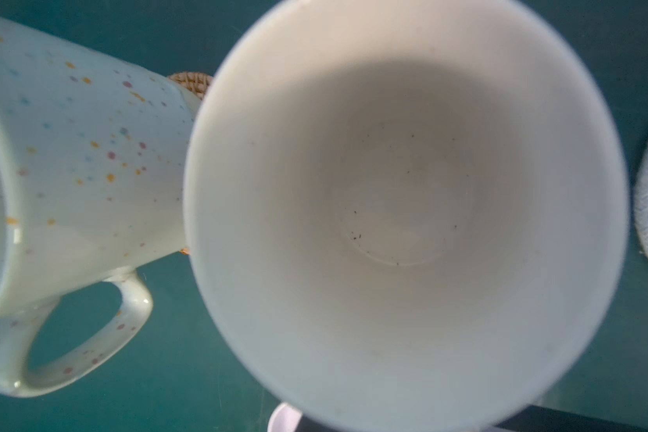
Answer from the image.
Am I, at my fingertips, closer than 50 millimetres to the handle at (58, 375)?
A) Yes
B) No
B

